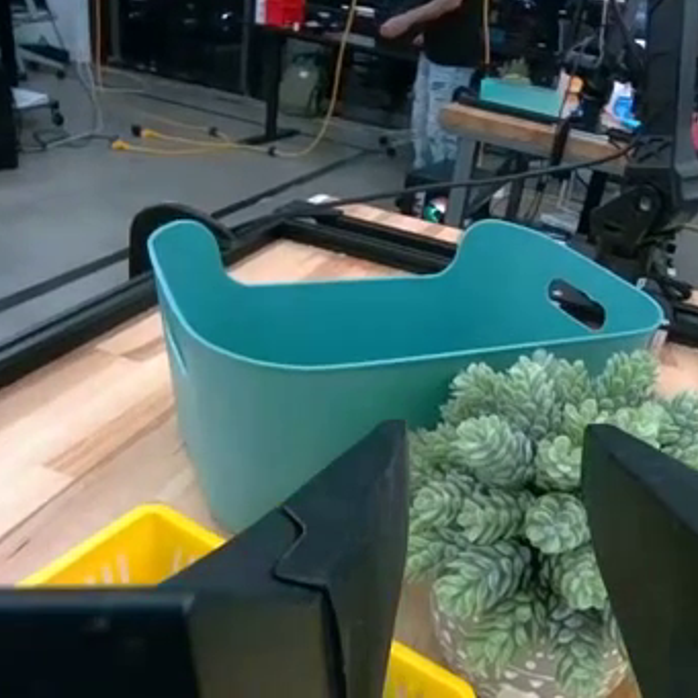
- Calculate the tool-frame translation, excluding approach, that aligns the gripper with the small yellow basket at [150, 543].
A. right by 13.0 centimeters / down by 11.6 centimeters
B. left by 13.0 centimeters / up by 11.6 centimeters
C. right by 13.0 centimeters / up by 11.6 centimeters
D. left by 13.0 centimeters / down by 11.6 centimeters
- D
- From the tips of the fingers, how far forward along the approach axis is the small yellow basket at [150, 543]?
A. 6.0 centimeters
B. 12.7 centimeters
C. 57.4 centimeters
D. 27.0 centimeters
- B
